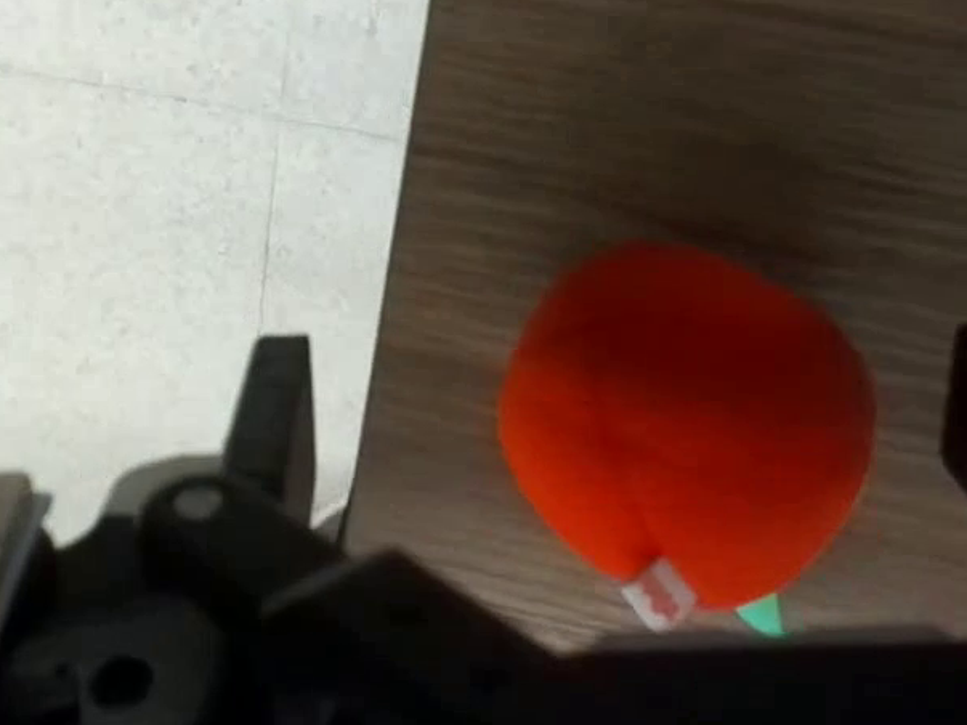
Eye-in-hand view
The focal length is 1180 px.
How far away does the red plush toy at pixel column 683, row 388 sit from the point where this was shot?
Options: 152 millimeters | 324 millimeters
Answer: 152 millimeters
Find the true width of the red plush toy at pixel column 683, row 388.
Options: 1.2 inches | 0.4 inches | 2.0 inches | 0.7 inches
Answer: 2.0 inches
